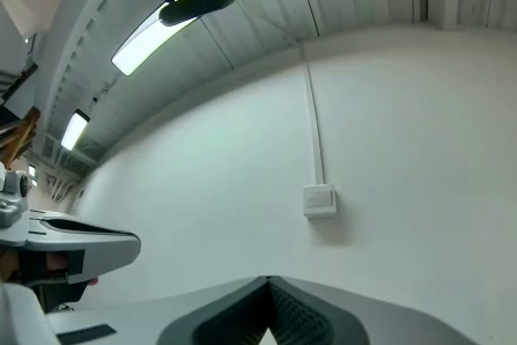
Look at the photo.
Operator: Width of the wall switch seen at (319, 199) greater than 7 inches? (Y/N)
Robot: N
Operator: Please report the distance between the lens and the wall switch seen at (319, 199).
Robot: about 42.3 centimetres
